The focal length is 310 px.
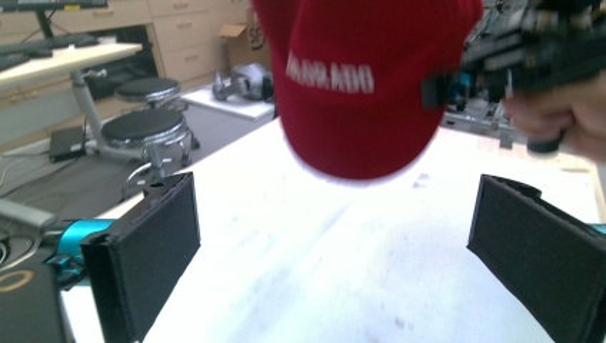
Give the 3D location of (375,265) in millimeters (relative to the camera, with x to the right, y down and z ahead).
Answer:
(77, 101, 334)

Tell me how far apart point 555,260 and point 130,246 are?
0.09 metres

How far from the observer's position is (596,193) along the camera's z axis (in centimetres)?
43.2

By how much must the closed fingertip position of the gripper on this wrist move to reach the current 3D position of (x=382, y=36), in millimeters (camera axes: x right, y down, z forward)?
(41, -95, 86)

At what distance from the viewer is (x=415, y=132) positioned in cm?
24.6

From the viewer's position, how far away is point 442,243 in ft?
1.18

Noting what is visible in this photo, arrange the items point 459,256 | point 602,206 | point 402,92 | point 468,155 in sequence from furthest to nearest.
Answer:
point 468,155
point 602,206
point 459,256
point 402,92

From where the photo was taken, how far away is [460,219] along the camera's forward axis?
1.285ft

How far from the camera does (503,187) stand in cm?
8.3

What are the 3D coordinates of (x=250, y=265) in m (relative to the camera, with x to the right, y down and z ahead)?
(-0.057, 0.102, 0.339)

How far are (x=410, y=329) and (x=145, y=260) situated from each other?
0.895ft

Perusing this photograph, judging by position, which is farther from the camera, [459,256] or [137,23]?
[137,23]

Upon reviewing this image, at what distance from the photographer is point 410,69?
214mm

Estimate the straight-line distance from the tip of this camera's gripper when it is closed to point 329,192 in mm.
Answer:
334

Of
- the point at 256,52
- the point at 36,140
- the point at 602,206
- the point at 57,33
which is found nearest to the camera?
the point at 602,206

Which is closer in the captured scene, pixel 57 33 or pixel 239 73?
pixel 57 33

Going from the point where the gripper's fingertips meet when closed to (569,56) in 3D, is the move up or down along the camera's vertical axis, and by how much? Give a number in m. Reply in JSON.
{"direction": "up", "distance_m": 0.080}

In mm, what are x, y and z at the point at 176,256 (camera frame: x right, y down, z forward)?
(-32, 22, 78)

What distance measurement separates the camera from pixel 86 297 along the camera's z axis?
31.0cm

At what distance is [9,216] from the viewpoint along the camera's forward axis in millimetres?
1373

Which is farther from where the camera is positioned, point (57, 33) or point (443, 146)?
point (57, 33)

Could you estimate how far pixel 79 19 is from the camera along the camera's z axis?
2089 millimetres

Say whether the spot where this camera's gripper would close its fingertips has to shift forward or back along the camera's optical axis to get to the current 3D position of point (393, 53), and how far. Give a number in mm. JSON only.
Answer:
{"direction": "forward", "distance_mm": 93}

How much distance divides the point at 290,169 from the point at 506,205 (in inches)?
16.88

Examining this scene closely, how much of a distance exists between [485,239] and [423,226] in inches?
12.37

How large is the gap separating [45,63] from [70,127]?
43.43 inches

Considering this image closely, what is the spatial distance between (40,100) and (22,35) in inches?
24.70
